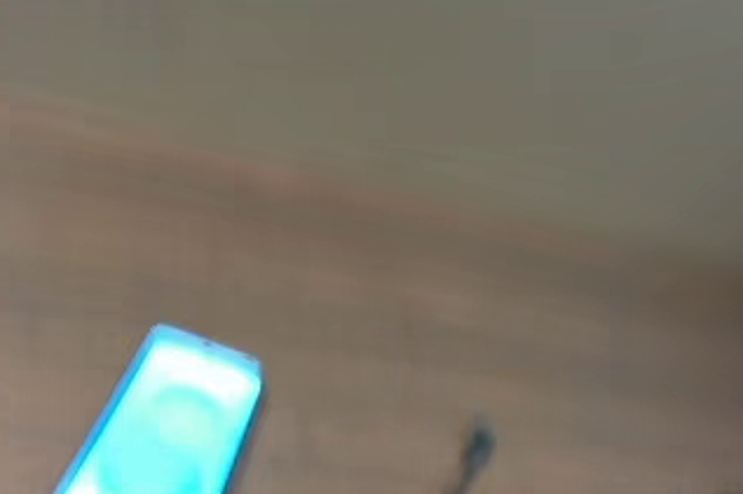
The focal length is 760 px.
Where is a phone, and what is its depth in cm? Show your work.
Location: (155, 460)
Edges: (91, 434), (229, 486)
Size in the image = √((229 - 91)² + (486 - 434)²) = 147 px
Physical size ≈ 7.1 cm
Distance from the camera = focal length × physical size / size in the image = 760 × 7.1 / 147 = 36.7 cm
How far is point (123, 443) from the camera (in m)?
0.367
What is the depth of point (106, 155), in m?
0.571
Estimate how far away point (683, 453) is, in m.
0.497
